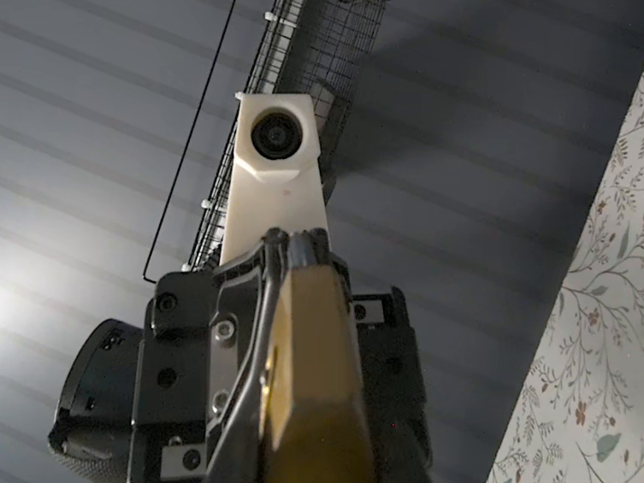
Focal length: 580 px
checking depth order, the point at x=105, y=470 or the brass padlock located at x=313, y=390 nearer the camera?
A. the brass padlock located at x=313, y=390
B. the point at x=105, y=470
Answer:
A.
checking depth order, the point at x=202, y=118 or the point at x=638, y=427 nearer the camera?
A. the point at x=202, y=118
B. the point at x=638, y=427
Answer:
B.
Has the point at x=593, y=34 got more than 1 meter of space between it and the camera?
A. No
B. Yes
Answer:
A.
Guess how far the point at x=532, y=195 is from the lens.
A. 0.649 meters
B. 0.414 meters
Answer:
A.
